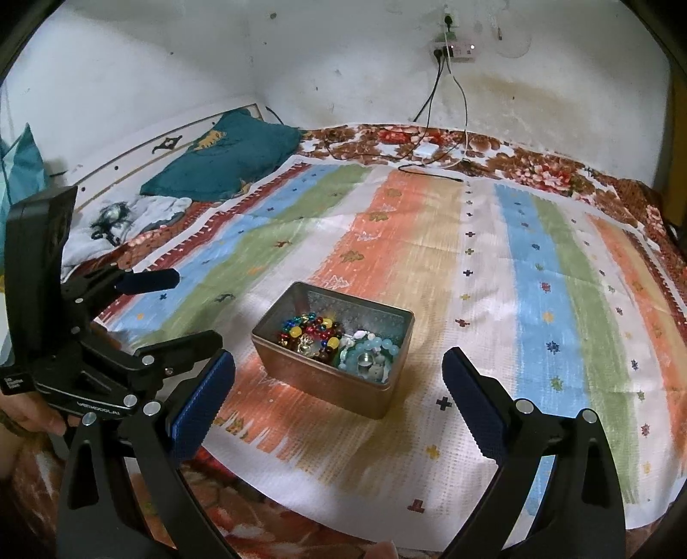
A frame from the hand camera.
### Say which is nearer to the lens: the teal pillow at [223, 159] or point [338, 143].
the teal pillow at [223, 159]

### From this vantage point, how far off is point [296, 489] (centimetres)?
16.6 cm

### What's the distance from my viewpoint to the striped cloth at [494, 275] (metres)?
0.369 m

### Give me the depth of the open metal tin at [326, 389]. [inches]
9.2 in

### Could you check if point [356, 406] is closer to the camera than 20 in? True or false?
true

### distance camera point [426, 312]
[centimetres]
33.5 cm

